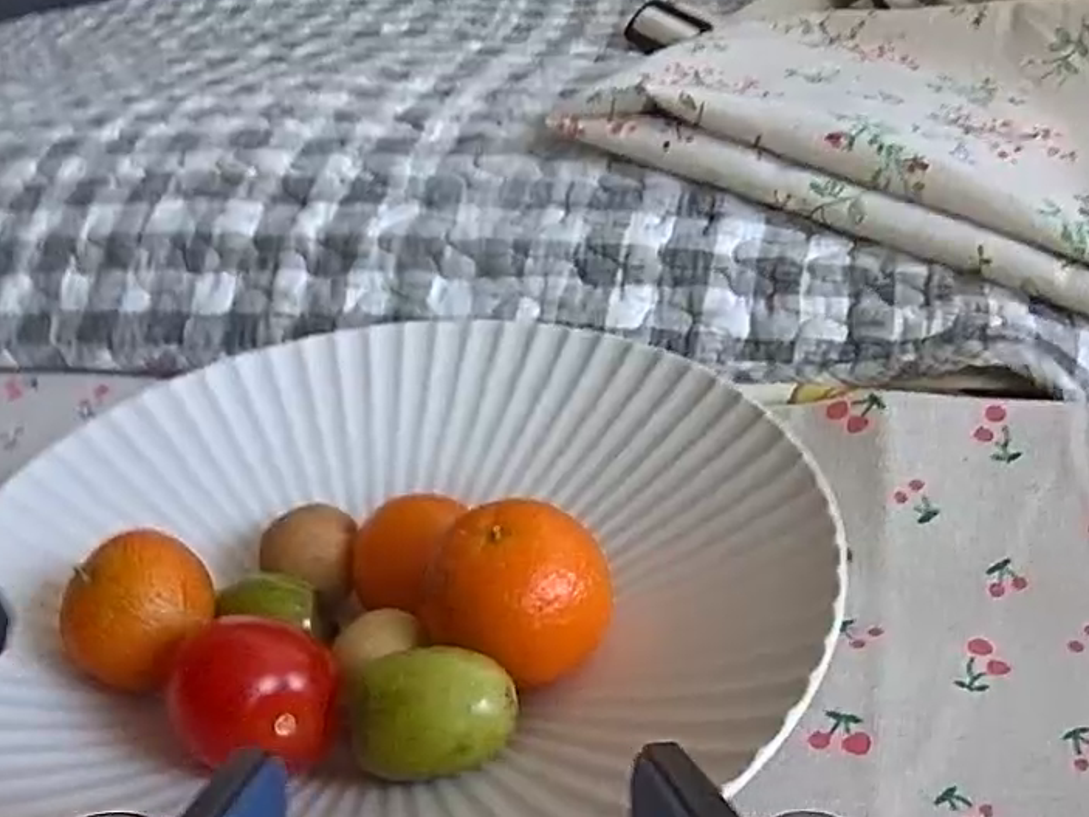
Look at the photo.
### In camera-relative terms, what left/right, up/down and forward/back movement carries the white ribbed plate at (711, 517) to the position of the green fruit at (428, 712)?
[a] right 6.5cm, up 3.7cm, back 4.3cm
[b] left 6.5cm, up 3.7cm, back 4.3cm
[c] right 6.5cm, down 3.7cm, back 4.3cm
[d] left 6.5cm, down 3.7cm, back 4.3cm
d

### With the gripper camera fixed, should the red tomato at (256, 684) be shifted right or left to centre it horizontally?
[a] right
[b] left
a

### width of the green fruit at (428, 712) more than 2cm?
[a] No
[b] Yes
b

